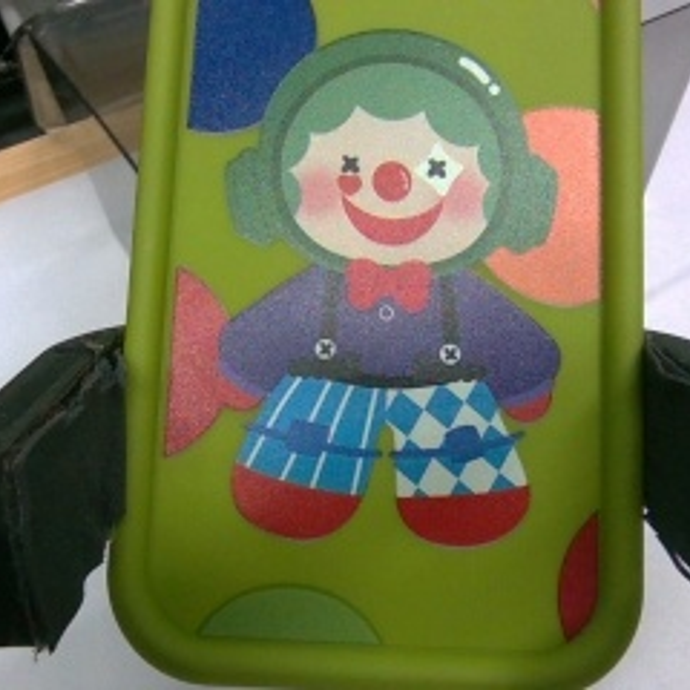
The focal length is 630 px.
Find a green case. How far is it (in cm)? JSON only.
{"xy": [380, 527], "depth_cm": 8.3}
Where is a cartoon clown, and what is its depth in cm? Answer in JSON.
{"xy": [389, 176], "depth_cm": 8.7}
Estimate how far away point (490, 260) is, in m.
0.086
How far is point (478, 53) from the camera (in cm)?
8.8
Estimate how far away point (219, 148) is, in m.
0.088
